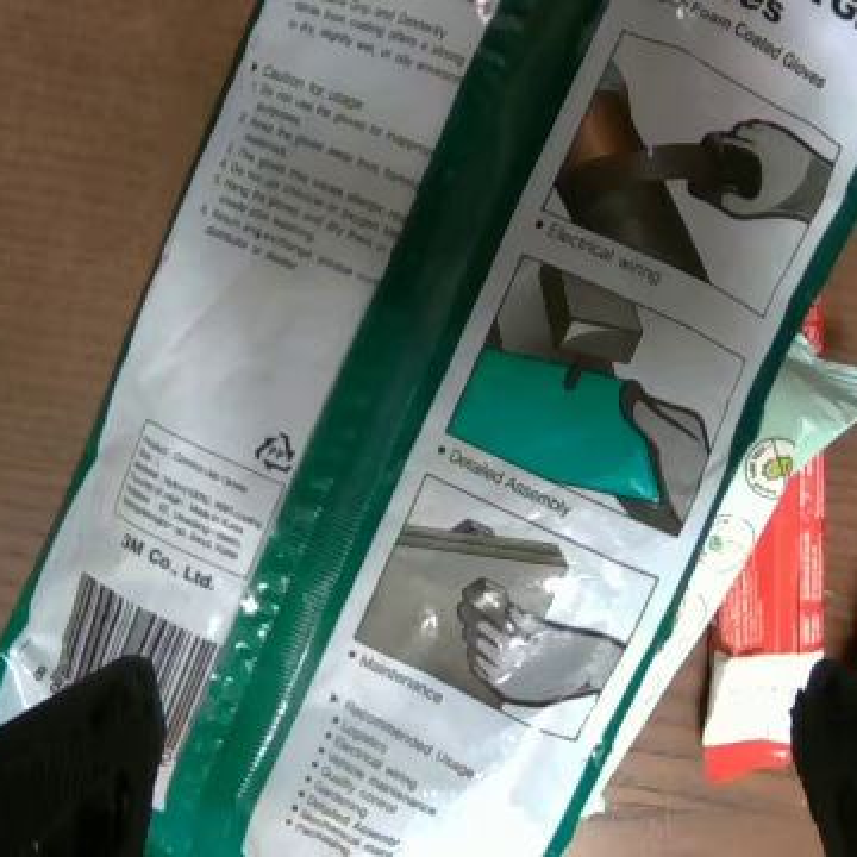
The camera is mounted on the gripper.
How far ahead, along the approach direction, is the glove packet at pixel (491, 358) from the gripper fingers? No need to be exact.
0.07 m
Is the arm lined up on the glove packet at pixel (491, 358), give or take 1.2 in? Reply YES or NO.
YES
